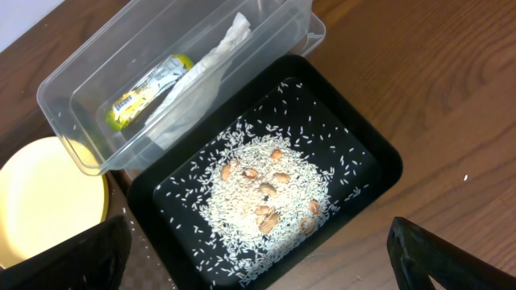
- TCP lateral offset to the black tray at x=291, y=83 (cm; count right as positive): +4
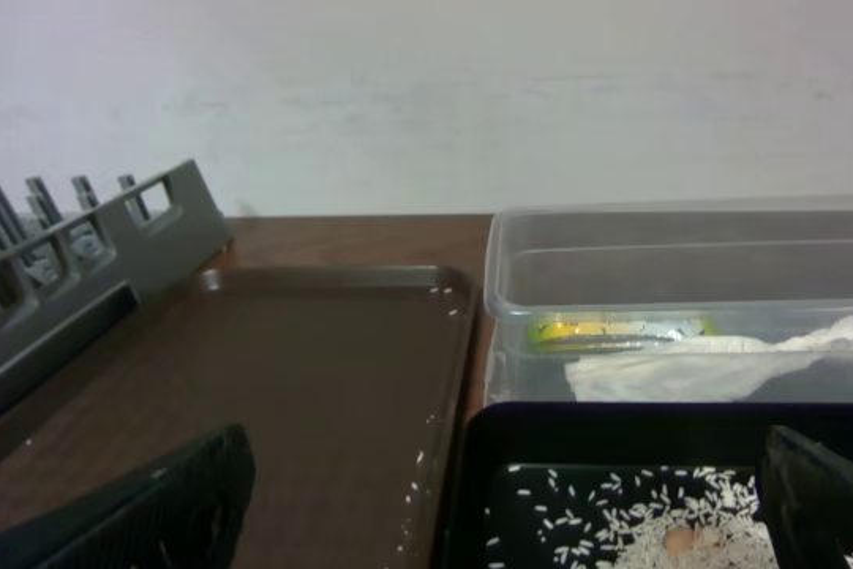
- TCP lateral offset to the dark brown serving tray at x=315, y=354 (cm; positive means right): -14
